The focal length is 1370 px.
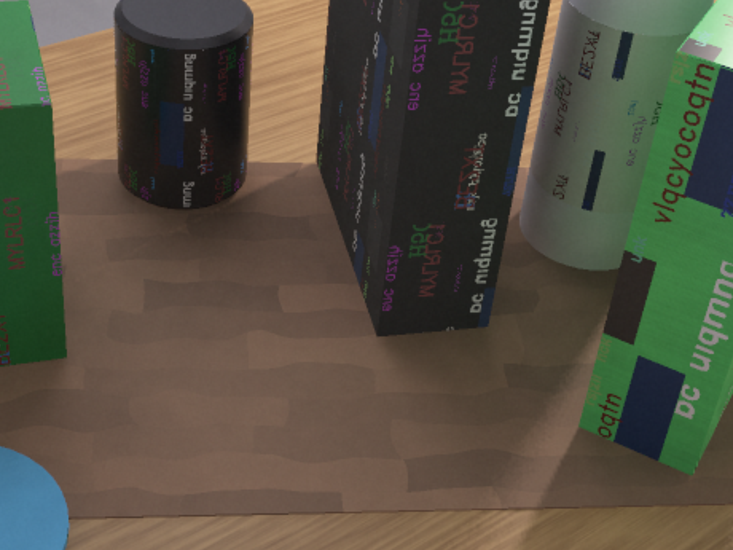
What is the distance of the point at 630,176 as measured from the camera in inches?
28.69

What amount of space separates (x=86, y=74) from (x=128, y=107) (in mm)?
152

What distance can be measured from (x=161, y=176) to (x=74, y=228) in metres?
0.056

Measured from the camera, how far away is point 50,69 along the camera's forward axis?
34.72 inches

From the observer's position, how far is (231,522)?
23.90 inches

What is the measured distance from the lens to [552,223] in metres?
0.760

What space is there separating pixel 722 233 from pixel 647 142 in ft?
0.509

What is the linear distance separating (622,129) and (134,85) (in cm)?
25.8

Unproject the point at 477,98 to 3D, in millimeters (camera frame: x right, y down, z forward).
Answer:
(51, -81, 625)

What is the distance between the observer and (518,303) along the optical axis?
29.12 inches

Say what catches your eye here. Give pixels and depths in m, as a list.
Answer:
- can (182, 91): 0.724 m

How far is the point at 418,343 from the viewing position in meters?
0.707

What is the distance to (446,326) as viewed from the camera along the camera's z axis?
0.714 metres

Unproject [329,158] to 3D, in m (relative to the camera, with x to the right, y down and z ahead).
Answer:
(-0.022, -0.067, 0.789)

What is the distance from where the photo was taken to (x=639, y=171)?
0.728 meters
